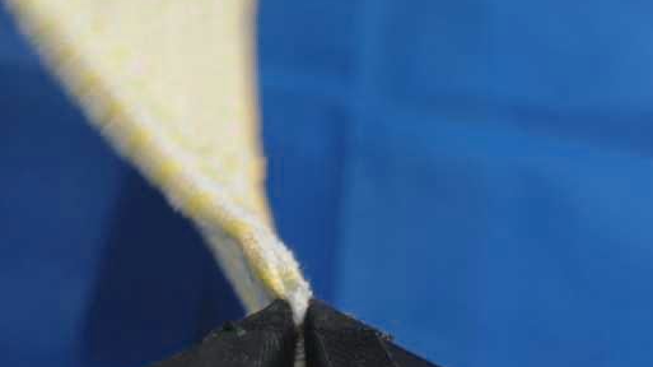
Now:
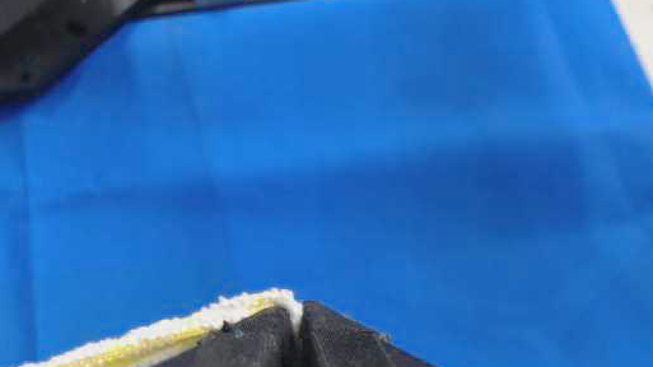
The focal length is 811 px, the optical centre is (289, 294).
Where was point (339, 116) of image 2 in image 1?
out of view
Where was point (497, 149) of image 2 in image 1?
out of view
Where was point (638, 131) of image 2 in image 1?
out of view
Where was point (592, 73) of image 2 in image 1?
out of view
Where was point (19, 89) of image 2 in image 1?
out of view
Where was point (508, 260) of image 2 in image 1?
out of view
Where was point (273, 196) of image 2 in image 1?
out of view
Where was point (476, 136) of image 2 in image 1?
out of view
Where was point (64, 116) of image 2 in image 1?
out of view
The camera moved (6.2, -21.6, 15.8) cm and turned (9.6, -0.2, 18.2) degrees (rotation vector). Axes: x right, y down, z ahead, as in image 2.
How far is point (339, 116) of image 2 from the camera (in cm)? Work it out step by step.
In image 1: out of view, so can't triangulate
Estimated depth ≈ 38.7 cm
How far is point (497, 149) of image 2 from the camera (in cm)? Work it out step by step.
In image 1: out of view, so can't triangulate
Estimated depth ≈ 37.5 cm
